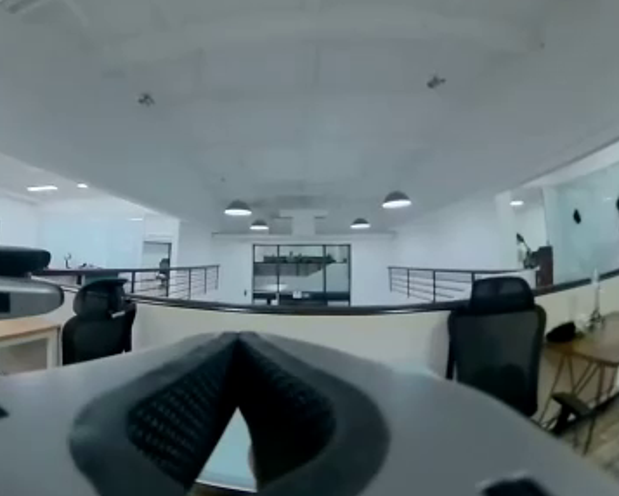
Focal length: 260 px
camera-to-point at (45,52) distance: 131 cm
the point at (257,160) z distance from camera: 544 cm
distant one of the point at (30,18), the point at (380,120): the point at (380,120)
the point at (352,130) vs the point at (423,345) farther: the point at (352,130)
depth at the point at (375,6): 197 cm
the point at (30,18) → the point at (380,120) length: 504 cm
